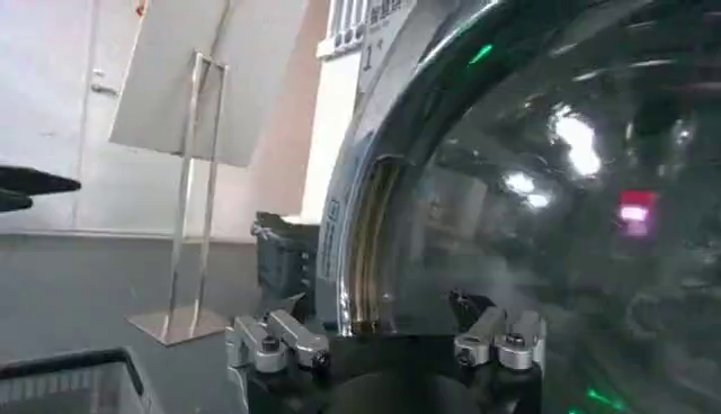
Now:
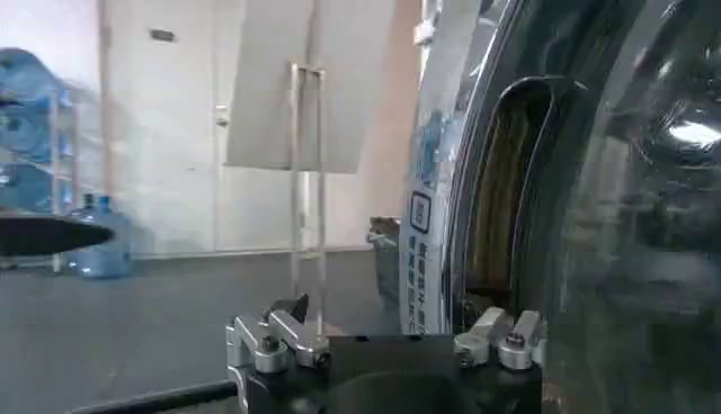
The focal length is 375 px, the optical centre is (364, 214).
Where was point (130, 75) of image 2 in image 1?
out of view
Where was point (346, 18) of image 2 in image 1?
[255, 22]
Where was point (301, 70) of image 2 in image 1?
[205, 62]
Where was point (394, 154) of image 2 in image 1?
[286, 153]
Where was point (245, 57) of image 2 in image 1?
[147, 38]
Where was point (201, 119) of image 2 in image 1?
[70, 81]
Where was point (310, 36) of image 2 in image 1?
[218, 31]
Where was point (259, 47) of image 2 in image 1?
[164, 31]
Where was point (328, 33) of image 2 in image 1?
[236, 32]
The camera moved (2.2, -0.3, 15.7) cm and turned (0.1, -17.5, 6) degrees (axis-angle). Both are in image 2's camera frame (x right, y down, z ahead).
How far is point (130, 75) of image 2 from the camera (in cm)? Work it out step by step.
In image 1: out of view, so can't triangulate
Estimated depth ≈ 271.0 cm
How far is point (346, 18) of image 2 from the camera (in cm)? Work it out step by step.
In image 1: (255, 22)
Lens distortion: small
Corrected for the turn = (255, 22) rotated by (-0.1, 17.5, -6) degrees = (354, 38)
Disparity in y = 38 - 18 = 20 px
Pixels from centre = 38 - 214 = -176 px
Depth = (focal length * move down - pixels from centre * move ahead) / disparity = (375 * (-0.3) - (-176) * 15.7) / 20 = (-112.5 - (-2763.2)) / 20 = 2650.7 / 20 = 132.5 cm
